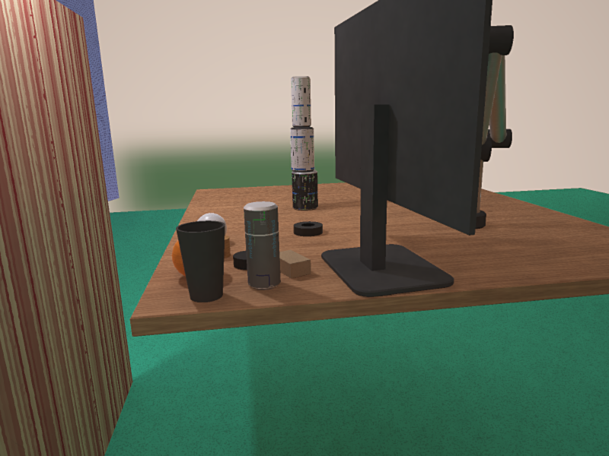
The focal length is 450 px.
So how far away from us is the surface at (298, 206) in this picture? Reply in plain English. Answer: Relative to the camera, the surface at (298, 206) sits at a depth of 1.26m.
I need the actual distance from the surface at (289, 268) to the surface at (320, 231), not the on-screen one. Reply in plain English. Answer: Measured in 3D, the distance from the surface at (289, 268) to the surface at (320, 231) is 0.28m.
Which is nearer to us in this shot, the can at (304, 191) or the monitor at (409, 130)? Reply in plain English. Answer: Of the can at (304, 191) and the monitor at (409, 130), nearest the camera position is the monitor.
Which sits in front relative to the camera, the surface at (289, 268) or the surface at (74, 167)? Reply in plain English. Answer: From the camera's viewpoint, the closer of the surface at (289, 268) and the surface at (74, 167) is the surface at (289, 268).
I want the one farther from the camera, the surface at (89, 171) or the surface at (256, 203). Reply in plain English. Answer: Of the pair the surface at (89, 171) and the surface at (256, 203), the one farther out is the surface at (89, 171).
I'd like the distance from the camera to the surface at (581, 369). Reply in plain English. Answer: Along the camera's viewing axis, the surface at (581, 369) is 1.85m out.
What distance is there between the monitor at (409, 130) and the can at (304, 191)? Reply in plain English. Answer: The can at (304, 191) lies at a distance from the monitor at (409, 130) of about 0.63m.
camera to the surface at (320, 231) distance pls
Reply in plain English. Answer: The z-distance from the camera to the surface at (320, 231) is 1.01m.
